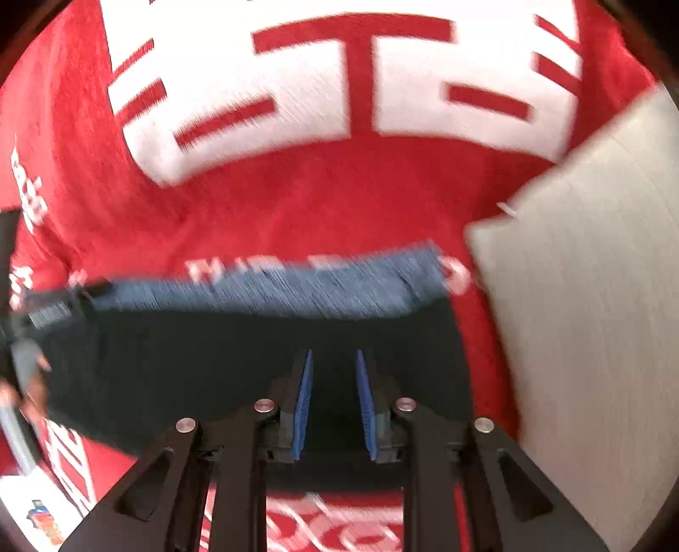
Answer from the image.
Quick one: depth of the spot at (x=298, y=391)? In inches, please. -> About 3.4 inches.
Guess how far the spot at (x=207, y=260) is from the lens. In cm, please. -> About 23.8 centimeters.
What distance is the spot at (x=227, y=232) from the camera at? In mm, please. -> About 241 millimeters.
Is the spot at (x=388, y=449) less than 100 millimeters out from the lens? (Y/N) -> Y.
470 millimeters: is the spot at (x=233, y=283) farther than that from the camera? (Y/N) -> N.
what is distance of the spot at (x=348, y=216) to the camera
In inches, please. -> About 8.5 inches.
